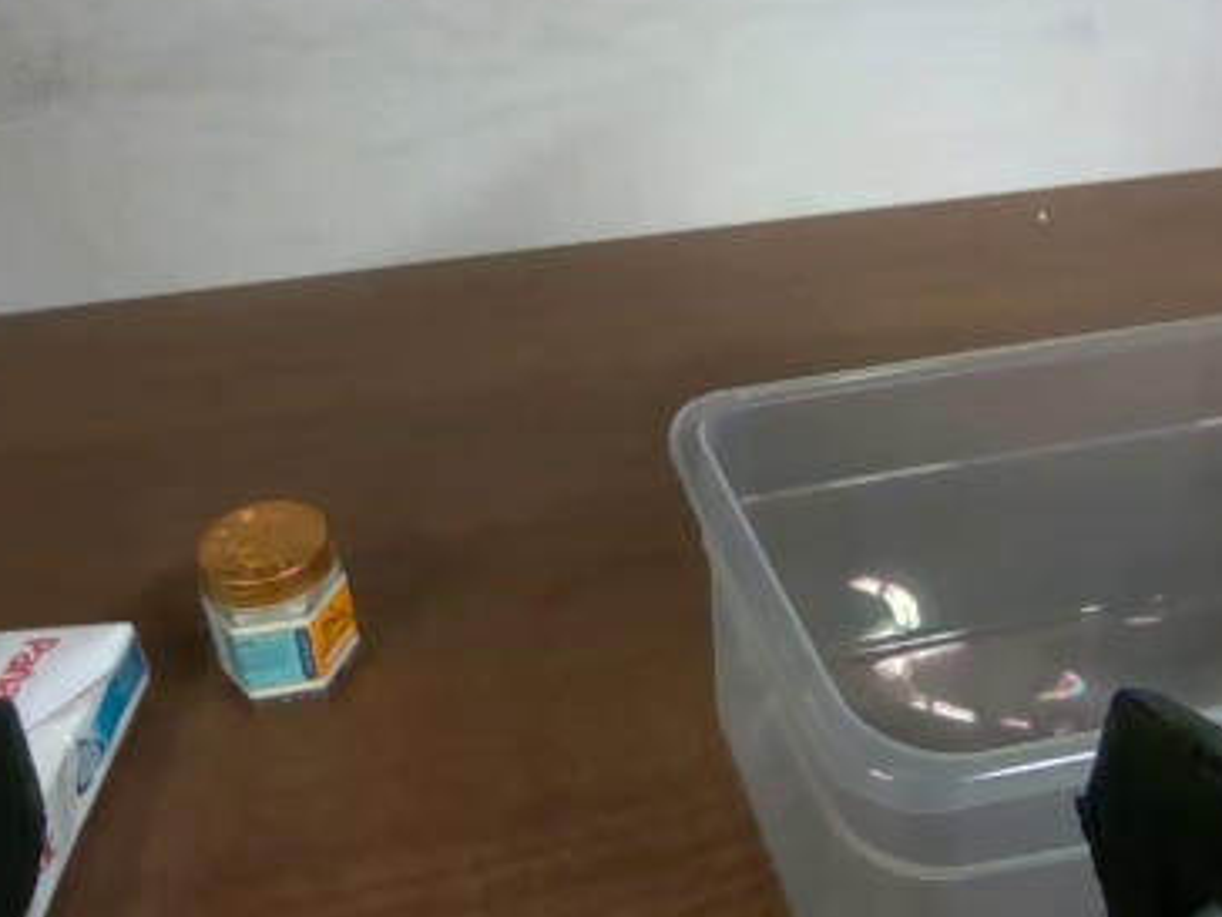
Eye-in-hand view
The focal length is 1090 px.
**Question:** Along its longest axis, how long is the jar seen at (276, 599)?
1: 10 millimetres 2: 32 millimetres 3: 18 millimetres 4: 59 millimetres
**Answer:** 4

